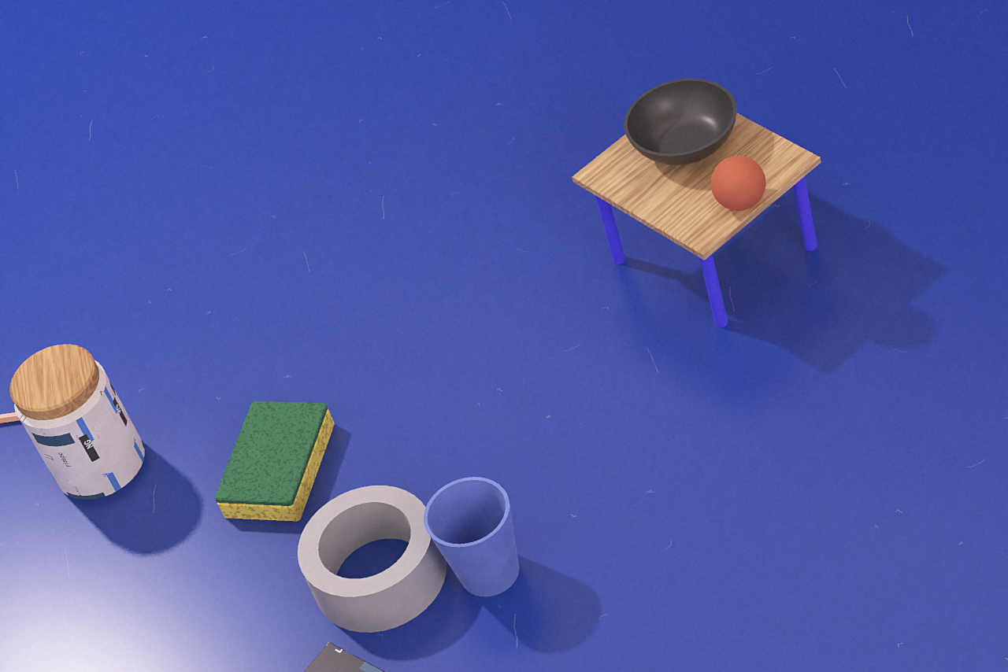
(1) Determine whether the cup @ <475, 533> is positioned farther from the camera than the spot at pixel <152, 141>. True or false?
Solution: false
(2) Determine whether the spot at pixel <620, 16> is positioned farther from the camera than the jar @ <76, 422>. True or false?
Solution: true
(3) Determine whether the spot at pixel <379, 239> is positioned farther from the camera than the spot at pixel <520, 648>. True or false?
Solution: true
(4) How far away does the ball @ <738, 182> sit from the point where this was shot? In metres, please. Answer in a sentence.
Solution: The scene depth at the ball @ <738, 182> is 1.82 m.
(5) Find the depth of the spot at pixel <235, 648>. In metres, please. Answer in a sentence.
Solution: The z-distance from the camera to the spot at pixel <235, 648> is 1.80 m.
